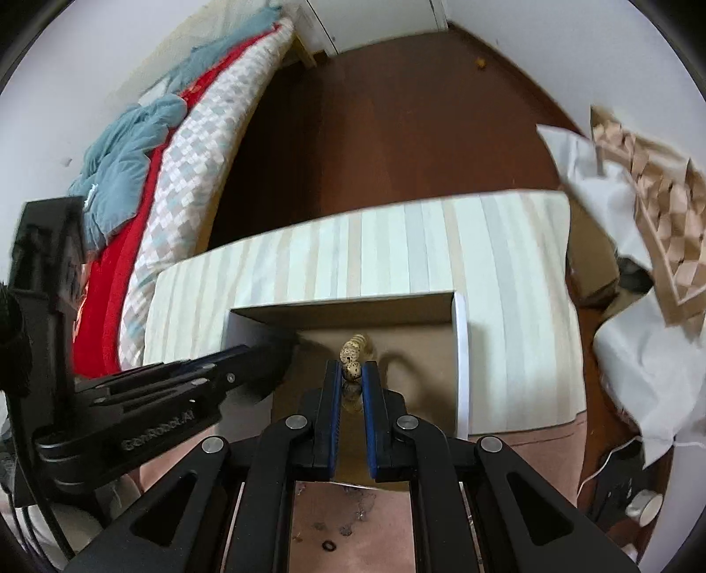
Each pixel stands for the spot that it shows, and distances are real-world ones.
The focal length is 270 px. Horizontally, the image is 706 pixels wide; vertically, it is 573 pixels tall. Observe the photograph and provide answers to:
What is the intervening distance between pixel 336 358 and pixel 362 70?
1669 millimetres

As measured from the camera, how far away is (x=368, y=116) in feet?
3.209

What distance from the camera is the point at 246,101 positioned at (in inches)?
25.18

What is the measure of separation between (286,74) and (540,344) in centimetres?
230.8

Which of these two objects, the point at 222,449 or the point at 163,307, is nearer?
the point at 222,449

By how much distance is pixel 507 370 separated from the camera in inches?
7.19

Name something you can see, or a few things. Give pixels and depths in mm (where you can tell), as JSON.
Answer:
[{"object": "open white cardboard box", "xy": [459, 353], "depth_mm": 138}, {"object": "bed", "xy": [177, 168], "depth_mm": 478}, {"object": "wooden bead bracelet", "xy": [351, 368]}]

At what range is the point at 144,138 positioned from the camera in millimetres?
472

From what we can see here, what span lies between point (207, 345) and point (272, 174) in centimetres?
97.7

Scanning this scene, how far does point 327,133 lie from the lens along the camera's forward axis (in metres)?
1.028

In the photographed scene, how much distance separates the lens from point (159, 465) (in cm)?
27.3

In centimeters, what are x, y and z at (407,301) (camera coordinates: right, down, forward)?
(3.6, 0.1, 16.9)

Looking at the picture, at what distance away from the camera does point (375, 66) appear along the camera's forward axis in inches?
44.67

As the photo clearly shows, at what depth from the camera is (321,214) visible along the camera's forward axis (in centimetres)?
87.9

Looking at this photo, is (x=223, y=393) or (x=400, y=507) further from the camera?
(x=400, y=507)

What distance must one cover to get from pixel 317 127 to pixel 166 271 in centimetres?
101.6

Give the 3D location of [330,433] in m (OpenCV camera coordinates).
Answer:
(-0.006, 0.040, 0.073)

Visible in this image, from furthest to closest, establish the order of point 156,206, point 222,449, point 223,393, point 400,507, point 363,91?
point 363,91
point 156,206
point 400,507
point 223,393
point 222,449
